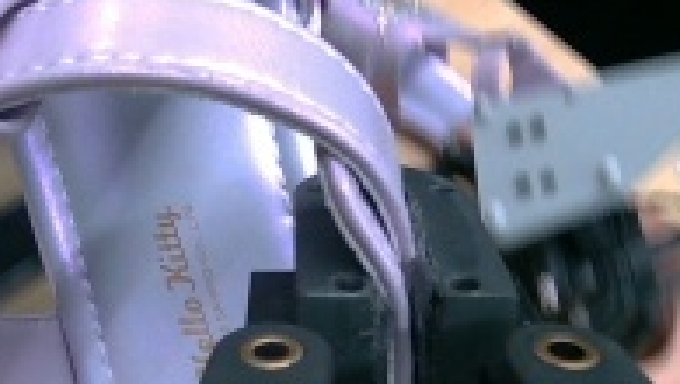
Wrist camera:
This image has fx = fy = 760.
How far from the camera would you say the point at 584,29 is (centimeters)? 104.5 centimeters.
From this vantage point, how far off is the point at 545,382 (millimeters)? 69 millimeters.
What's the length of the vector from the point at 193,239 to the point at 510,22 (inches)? 16.8 inches.
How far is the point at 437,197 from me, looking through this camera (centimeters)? 10.3 centimeters.
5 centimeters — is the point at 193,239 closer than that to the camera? No.
